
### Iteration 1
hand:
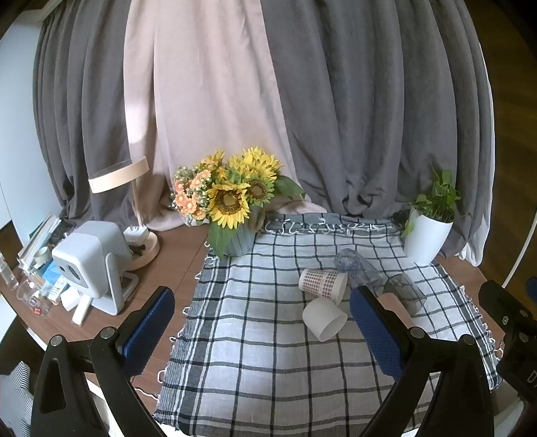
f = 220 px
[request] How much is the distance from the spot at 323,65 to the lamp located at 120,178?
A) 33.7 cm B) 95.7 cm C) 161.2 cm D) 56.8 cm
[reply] D) 56.8 cm
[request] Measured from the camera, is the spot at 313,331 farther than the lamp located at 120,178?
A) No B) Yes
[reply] A) No

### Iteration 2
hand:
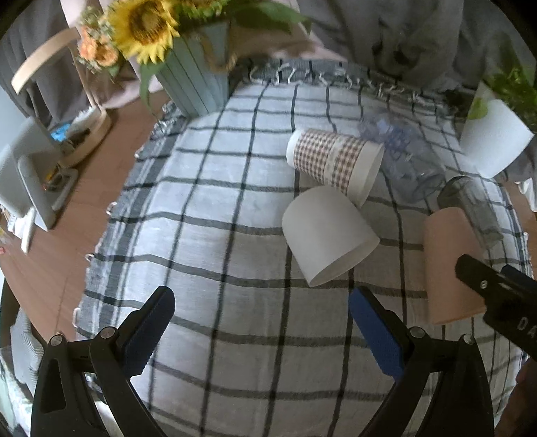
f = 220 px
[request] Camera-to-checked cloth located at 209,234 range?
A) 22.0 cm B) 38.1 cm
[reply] A) 22.0 cm

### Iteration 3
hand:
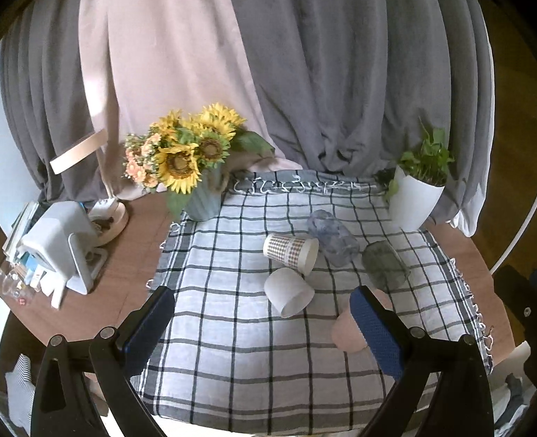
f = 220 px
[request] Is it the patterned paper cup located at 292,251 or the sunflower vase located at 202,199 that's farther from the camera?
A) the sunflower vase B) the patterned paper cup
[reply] A) the sunflower vase
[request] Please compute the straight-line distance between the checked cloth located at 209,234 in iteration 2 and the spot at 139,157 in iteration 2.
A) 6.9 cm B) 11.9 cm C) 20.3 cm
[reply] C) 20.3 cm
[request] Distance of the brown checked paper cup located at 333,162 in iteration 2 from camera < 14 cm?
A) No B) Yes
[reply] A) No
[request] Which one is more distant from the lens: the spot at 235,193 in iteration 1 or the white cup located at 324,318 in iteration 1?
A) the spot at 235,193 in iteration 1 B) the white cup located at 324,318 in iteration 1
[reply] A) the spot at 235,193 in iteration 1
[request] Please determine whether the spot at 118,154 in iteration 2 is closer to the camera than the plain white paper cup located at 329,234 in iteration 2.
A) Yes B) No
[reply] B) No
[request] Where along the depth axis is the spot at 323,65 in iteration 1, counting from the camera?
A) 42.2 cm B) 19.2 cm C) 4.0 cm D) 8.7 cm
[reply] A) 42.2 cm
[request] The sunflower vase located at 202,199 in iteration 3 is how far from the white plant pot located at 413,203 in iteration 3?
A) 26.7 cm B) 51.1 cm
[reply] B) 51.1 cm
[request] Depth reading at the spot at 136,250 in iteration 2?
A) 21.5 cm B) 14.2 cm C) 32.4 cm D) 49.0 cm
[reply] A) 21.5 cm
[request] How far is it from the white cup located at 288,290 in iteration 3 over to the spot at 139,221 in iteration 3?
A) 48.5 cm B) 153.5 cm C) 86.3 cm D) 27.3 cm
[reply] A) 48.5 cm
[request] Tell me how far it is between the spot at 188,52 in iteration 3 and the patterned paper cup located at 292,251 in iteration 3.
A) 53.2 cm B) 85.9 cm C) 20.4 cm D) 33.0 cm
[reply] A) 53.2 cm
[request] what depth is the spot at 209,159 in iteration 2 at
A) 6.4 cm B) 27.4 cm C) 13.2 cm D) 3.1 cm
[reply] B) 27.4 cm
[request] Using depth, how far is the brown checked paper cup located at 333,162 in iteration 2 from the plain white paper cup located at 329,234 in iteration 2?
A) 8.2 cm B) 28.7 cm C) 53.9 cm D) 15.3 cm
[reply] A) 8.2 cm
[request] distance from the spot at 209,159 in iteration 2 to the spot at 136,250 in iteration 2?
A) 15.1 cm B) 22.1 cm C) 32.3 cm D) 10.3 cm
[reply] A) 15.1 cm
